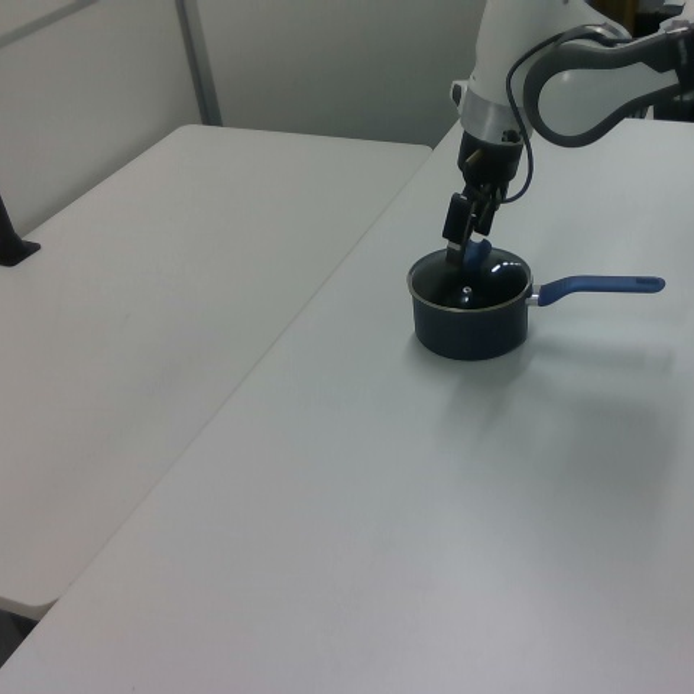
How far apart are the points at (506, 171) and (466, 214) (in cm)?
7.1
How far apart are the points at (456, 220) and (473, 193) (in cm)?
4.2
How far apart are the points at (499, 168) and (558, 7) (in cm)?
19.3
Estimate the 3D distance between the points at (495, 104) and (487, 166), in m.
0.080
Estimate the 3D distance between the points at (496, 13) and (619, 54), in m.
0.157
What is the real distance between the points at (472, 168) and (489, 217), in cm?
12.9
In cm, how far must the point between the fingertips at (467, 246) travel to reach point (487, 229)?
4.5
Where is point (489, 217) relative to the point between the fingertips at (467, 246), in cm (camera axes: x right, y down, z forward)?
3.0, -4.0, 1.3
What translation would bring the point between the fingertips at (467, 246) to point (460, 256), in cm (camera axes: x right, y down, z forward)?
-1.2, 1.8, -4.8
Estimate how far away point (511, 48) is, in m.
0.946
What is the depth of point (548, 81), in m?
0.872
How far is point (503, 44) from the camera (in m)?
0.947
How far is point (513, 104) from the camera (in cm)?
99.2
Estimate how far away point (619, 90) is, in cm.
86.0
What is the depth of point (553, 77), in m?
0.869
